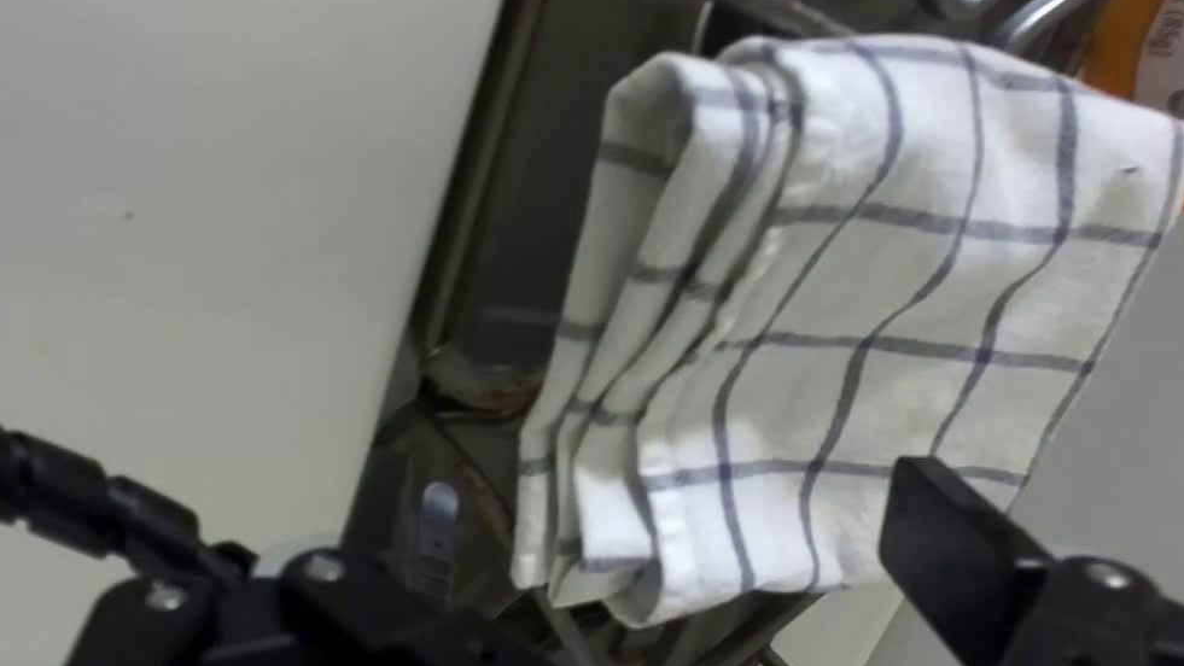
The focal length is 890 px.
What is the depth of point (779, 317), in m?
0.211
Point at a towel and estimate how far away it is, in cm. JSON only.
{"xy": [882, 317], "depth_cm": 22.4}
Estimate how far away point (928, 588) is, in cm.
14.4
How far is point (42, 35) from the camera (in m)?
0.156
